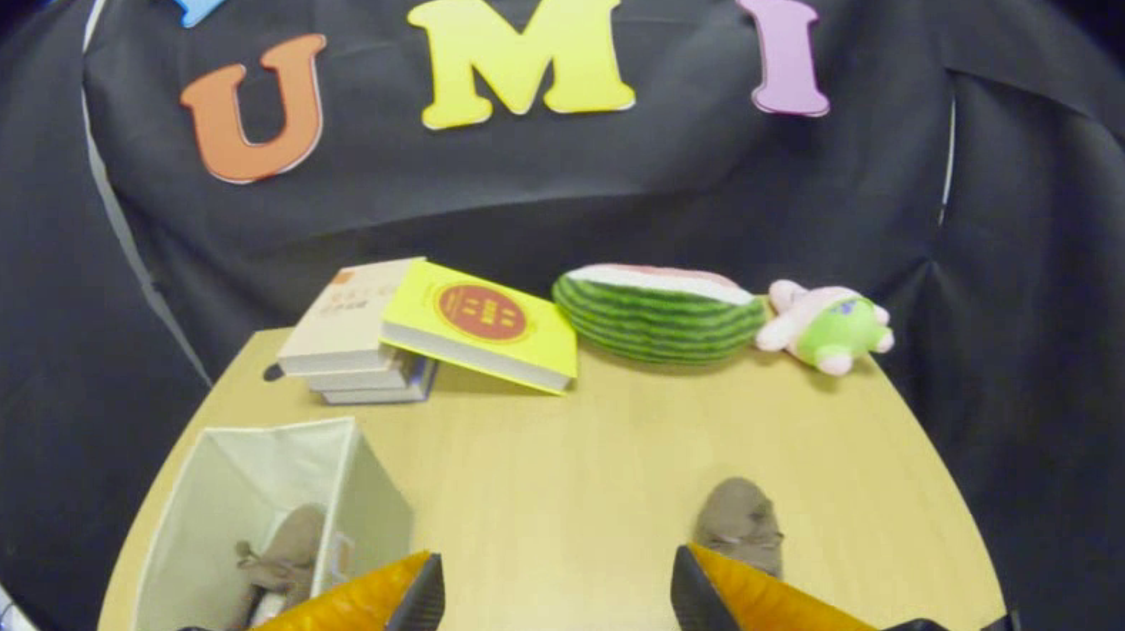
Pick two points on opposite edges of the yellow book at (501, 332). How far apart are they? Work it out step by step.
Actual size ≈ 26.8 cm
Opposite edges: (392, 298), (576, 355)
Apparent size = √((576 - 392)² + (355 - 298)²) = 193 px
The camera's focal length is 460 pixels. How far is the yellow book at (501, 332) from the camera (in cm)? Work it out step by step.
Depth = focal length × actual size / apparent size = 460 × 26.8 / 193 = 63.9 cm
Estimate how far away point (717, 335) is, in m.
0.586
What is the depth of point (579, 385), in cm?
64.5
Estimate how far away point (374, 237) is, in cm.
76.9
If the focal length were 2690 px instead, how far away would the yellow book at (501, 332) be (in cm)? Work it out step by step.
Depth = focal length × actual size / apparent size = 2690 × 26.8 / 193 = 373.5 cm
